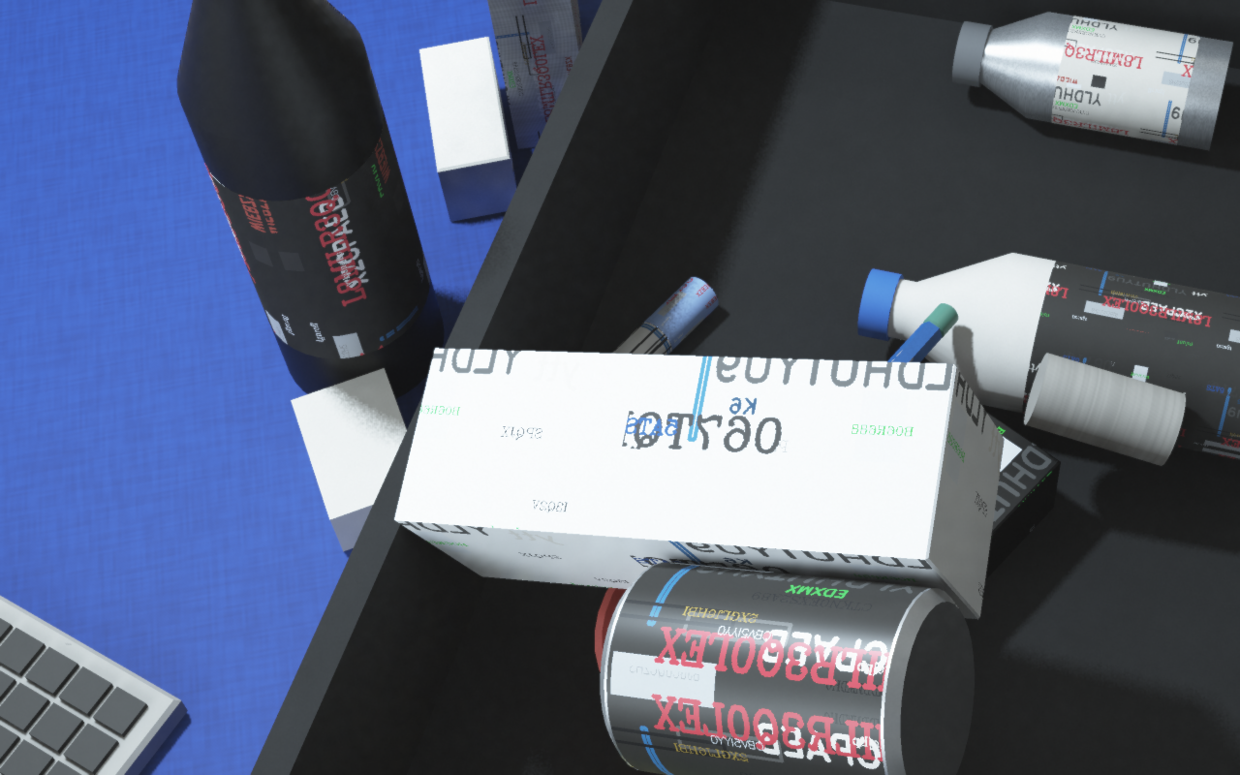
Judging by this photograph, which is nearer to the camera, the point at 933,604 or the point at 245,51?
the point at 933,604

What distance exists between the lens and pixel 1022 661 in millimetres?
823

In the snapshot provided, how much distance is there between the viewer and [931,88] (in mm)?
1002

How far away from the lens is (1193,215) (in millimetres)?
942

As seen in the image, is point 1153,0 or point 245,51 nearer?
point 245,51

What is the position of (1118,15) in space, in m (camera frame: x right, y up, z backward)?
(0.244, 0.182, -0.987)

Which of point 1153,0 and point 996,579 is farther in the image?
point 1153,0

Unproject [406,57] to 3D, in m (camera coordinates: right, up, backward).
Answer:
(-0.112, 0.172, -1.053)

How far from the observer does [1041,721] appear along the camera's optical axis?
80.8 centimetres

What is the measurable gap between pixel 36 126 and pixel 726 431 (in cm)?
51.0

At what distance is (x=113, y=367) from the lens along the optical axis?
956 mm

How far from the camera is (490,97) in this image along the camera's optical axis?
38.47 inches

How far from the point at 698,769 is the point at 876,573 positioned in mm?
89

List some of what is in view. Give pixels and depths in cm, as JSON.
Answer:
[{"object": "battery", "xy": [671, 320], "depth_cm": 91.5}, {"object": "cylinder", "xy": [1104, 409], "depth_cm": 80.4}]

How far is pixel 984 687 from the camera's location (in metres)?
0.818

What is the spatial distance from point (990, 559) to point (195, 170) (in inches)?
17.79

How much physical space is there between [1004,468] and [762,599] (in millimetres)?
198

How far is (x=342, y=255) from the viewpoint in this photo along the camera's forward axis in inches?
33.08
